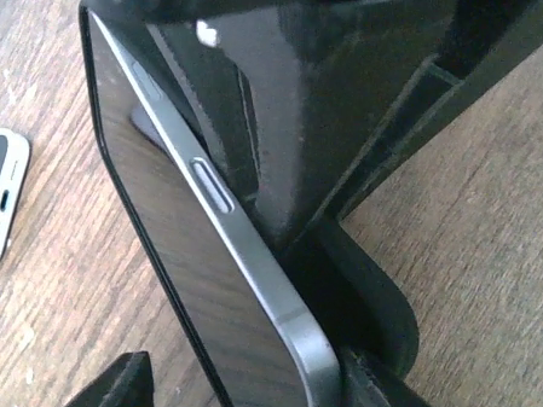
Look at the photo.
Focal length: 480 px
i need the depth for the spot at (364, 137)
About 67 millimetres
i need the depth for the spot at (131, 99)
About 134 millimetres
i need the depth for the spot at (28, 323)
About 208 millimetres
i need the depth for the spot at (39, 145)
About 240 millimetres
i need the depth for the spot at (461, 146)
About 141 millimetres
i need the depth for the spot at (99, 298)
About 191 millimetres
